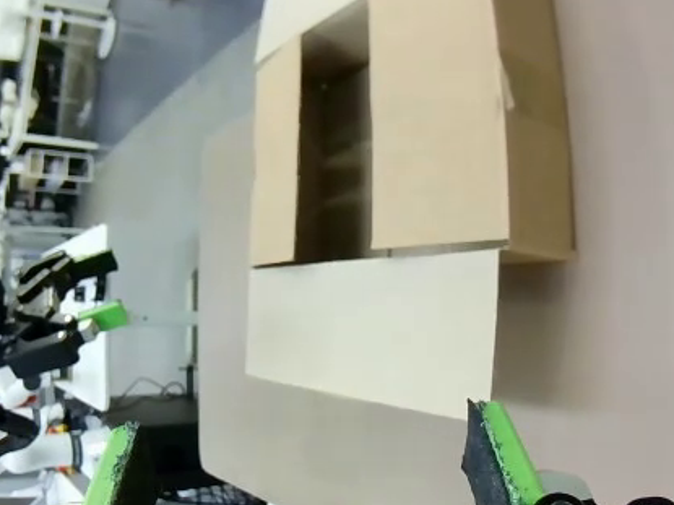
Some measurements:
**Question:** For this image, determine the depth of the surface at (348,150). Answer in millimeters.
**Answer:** 705 millimeters.

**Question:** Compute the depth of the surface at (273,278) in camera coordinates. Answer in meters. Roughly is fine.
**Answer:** 0.64 meters.

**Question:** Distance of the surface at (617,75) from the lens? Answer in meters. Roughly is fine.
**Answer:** 0.44 meters.

